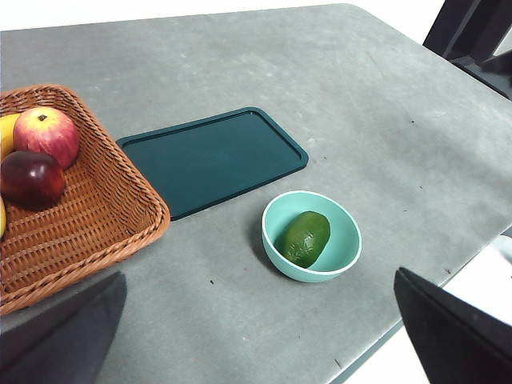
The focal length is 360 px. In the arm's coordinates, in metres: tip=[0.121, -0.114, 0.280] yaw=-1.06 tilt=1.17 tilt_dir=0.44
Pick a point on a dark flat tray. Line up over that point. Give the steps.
Dark flat tray: at (212, 160)
Spot straight below the gripper: below the image
Gap right in the image ≈ -0.034 m
Gap up in the image ≈ 0.361 m
Image right, in the arm's axes = (cos(yaw), sin(yaw)) = (cos(-1.06), sin(-1.06)) = (0.489, -0.872)
Image up, in the arm's axes = (-sin(yaw), cos(yaw)) = (0.872, 0.489)
Move = gap right * image right + gap up * image up = -0.034 * (0.489, -0.872) + 0.361 * (0.872, 0.489) = (0.298, 0.206) m
Target = tip + move = (0.121, -0.114) + (0.298, 0.206) = (0.419, 0.092) m
Length of the move = sqrt(0.298^2 + 0.206^2) = 0.362 m
Lined up to begin with (within 0.02 m)? 0.362 >= 0.02, so no
